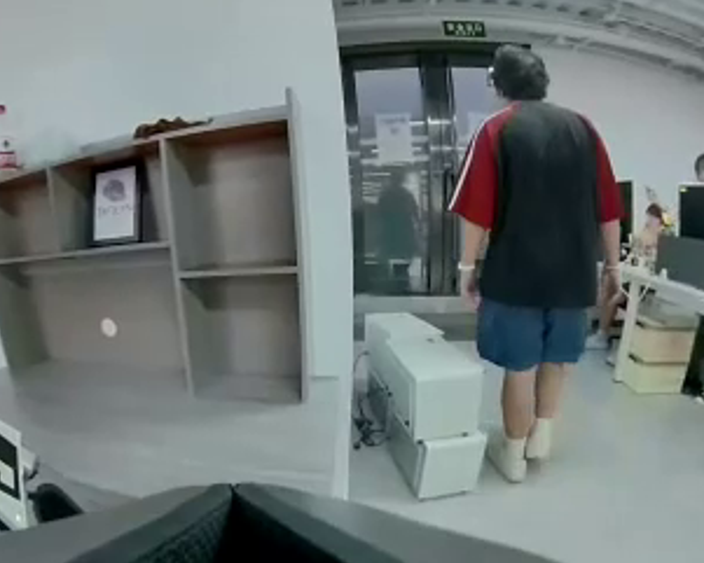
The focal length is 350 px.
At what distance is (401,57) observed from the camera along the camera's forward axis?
138.53 inches

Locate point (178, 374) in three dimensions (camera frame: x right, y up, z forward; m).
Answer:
(-0.436, -0.243, 0.812)

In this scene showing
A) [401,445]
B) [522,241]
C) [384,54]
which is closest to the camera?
[522,241]

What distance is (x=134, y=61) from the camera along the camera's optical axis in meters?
0.707

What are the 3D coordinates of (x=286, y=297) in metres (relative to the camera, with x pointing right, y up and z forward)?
(-0.150, -0.037, 0.822)

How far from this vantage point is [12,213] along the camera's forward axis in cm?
73.3

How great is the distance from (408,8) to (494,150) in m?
2.573

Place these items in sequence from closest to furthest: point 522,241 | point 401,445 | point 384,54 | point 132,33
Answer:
point 132,33, point 522,241, point 401,445, point 384,54

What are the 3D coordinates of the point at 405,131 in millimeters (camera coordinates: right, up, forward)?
(593, 1506, 3657)

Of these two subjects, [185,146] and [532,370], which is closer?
[185,146]

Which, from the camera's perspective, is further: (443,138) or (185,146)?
(443,138)

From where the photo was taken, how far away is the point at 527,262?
1382 mm

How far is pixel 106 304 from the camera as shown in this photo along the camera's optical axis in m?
0.813

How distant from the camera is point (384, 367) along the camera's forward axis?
1766 mm

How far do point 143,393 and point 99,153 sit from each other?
584 mm

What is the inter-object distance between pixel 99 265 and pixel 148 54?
0.577m

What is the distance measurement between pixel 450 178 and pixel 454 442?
2.962 meters

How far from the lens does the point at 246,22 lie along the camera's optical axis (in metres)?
0.715

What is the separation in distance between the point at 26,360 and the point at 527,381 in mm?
1918

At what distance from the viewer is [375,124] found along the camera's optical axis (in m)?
3.628

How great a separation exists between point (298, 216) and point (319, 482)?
0.459 m

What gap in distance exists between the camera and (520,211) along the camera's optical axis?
135.1 centimetres

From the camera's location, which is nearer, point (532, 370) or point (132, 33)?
point (132, 33)
